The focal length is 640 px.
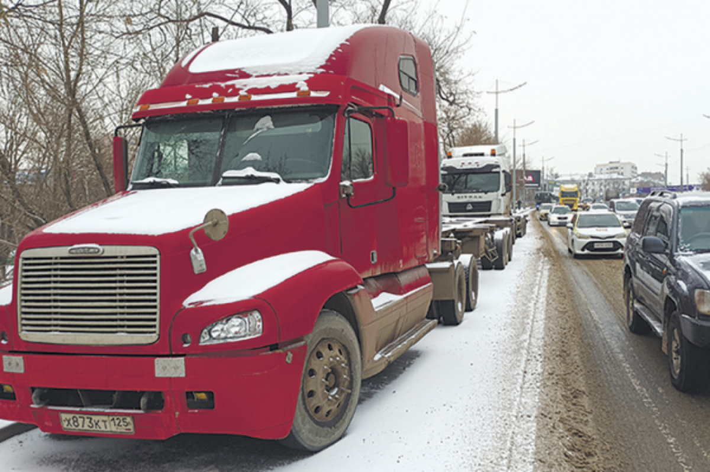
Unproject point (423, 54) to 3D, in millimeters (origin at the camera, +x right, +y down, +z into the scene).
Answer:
(894, -2355, 8242)

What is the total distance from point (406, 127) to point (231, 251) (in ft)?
8.08

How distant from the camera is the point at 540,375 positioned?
671 cm

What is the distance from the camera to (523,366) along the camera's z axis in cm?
709

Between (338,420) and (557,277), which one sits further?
(557,277)

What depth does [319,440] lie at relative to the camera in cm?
469

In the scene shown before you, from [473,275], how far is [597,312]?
2.12 meters

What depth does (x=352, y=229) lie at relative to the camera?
5.65 meters

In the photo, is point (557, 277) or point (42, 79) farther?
point (557, 277)

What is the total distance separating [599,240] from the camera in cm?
2000

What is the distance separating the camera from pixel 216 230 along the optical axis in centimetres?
426

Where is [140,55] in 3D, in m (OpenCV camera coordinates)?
(-4.20, -3.54, 12.46)

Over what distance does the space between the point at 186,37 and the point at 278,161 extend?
10605 mm

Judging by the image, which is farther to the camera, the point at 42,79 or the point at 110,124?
the point at 110,124

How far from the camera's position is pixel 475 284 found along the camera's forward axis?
11266 millimetres

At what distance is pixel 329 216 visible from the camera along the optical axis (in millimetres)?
5320

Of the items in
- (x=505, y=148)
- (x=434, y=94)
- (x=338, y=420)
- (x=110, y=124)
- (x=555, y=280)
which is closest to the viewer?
(x=338, y=420)

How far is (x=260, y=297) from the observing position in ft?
13.4

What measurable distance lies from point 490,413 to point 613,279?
10.8 metres

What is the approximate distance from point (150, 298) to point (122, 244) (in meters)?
0.39

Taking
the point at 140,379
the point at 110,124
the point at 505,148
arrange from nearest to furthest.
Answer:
1. the point at 140,379
2. the point at 110,124
3. the point at 505,148

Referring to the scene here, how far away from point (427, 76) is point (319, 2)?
398 cm

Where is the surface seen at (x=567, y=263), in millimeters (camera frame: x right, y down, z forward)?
(6337, 811, 18938)
